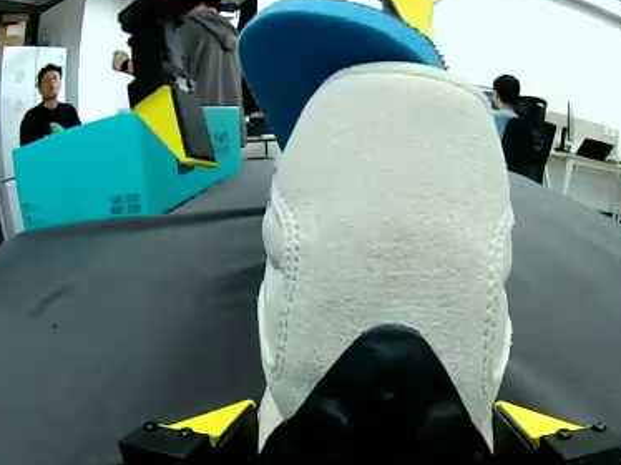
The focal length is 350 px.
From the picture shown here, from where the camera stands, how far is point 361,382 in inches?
2.65

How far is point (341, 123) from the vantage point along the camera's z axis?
0.085 m

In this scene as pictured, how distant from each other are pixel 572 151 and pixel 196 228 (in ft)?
11.148

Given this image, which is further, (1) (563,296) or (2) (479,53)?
(2) (479,53)

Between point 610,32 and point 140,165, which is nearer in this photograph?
point 140,165

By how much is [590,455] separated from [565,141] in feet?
11.756

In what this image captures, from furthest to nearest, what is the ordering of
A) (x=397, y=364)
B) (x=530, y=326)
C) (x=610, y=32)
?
(x=610, y=32)
(x=530, y=326)
(x=397, y=364)

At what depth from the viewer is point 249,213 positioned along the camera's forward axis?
411 mm

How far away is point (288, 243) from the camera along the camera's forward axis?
0.082m

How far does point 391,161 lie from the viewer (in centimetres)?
8.0

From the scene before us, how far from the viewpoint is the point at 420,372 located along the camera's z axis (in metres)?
0.065

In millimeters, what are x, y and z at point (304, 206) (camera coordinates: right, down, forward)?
(-1, -6, 83)

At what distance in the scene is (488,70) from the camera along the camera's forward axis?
8.879 feet

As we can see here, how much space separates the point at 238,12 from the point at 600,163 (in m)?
3.305

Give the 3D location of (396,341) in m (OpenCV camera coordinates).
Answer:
(0.017, 0.022, 0.069)

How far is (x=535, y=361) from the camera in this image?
0.141 m

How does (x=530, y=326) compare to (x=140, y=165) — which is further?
(x=140, y=165)

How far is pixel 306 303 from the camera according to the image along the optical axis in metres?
0.079

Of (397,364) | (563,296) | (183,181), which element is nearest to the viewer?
(397,364)

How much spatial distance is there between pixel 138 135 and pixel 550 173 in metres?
3.344

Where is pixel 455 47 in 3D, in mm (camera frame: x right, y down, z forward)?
(1216, -1738, 2686)

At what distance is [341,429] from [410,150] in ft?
0.216

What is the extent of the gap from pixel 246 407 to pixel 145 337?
0.370ft
